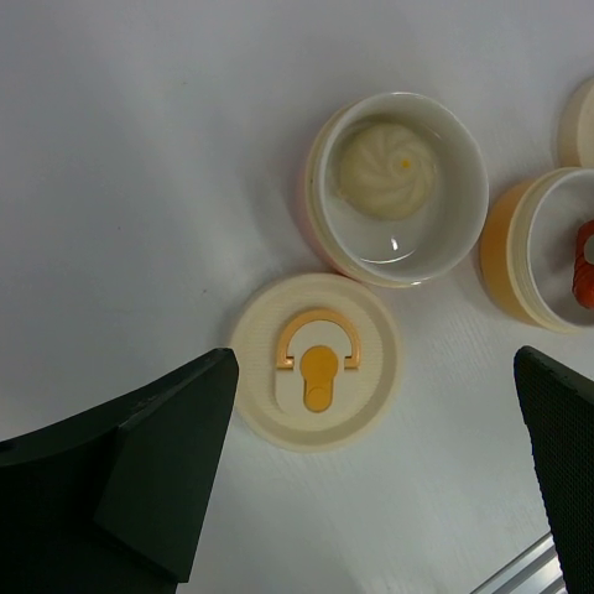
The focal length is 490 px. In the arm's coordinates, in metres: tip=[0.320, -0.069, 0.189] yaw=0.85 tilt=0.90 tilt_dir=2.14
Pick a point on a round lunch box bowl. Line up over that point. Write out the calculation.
Round lunch box bowl: at (453, 228)
Going straight down, the gripper lands at: (289, 325)
Gap right in the picture ≈ 0.102 m
Gap up in the picture ≈ 0.061 m
Picture right, in the arm's axes = (cos(yaw), sin(yaw)) = (cos(0.85), sin(0.85)) = (0.660, 0.751)
Picture up, in the arm's axes = (-sin(yaw), cos(yaw)) = (-0.751, 0.660)
Move = gap right * picture right + gap up * picture up = 0.102 * (0.660, 0.751) + 0.061 * (-0.751, 0.660) = (0.022, 0.117) m
Target = tip + move = (0.320, -0.069) + (0.022, 0.117) = (0.342, 0.048) m
Length of the move = sqrt(0.022^2 + 0.117^2) = 0.119 m
Lined up already (within 0.02 m)? 0.119 >= 0.02, so no
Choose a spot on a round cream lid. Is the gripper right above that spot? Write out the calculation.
Round cream lid: at (316, 339)
Going straight down, the gripper lands at: (289, 325)
Gap right in the picture ≈ 0.016 m
Gap up in the picture ≈ -0.010 m
Picture right, in the arm's axes = (cos(yaw), sin(yaw)) = (cos(0.85), sin(0.85)) = (0.660, 0.751)
Picture up, in the arm's axes = (-sin(yaw), cos(yaw)) = (-0.751, 0.660)
Move = gap right * picture right + gap up * picture up = 0.016 * (0.660, 0.751) + (-0.010) * (-0.751, 0.660) = (0.018, 0.005) m
Target = tip + move = (0.320, -0.069) + (0.018, 0.005) = (0.338, -0.064) m
Length of the move = sqrt(0.018^2 + 0.005^2) = 0.019 m
Lined up (within 0.02 m)? 0.019 < 0.02, so yes
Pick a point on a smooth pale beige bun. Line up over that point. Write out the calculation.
Smooth pale beige bun: at (387, 166)
Going straight down, the gripper lands at: (289, 325)
Gap right in the picture ≈ 0.051 m
Gap up in the picture ≈ 0.092 m
Picture right, in the arm's axes = (cos(yaw), sin(yaw)) = (cos(0.85), sin(0.85)) = (0.660, 0.751)
Picture up, in the arm's axes = (-sin(yaw), cos(yaw)) = (-0.751, 0.660)
Move = gap right * picture right + gap up * picture up = 0.051 * (0.660, 0.751) + 0.092 * (-0.751, 0.660) = (-0.035, 0.099) m
Target = tip + move = (0.320, -0.069) + (-0.035, 0.099) = (0.285, 0.030) m
Length of the move = sqrt((-0.035)^2 + 0.099^2) = 0.105 m
Lined up already (within 0.02 m)? 0.105 >= 0.02, so no
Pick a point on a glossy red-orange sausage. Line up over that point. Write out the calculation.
Glossy red-orange sausage: at (593, 281)
Going straight down, the gripper lands at: (289, 325)
Gap right in the picture ≈ 0.202 m
Gap up in the picture ≈ 0.027 m
Picture right, in the arm's axes = (cos(yaw), sin(yaw)) = (cos(0.85), sin(0.85)) = (0.660, 0.751)
Picture up, in the arm's axes = (-sin(yaw), cos(yaw)) = (-0.751, 0.660)
Move = gap right * picture right + gap up * picture up = 0.202 * (0.660, 0.751) + 0.027 * (-0.751, 0.660) = (0.113, 0.170) m
Target = tip + move = (0.320, -0.069) + (0.113, 0.170) = (0.433, 0.101) m
Length of the move = sqrt(0.113^2 + 0.170^2) = 0.204 m
Lined up already (within 0.02 m)? 0.204 >= 0.02, so no
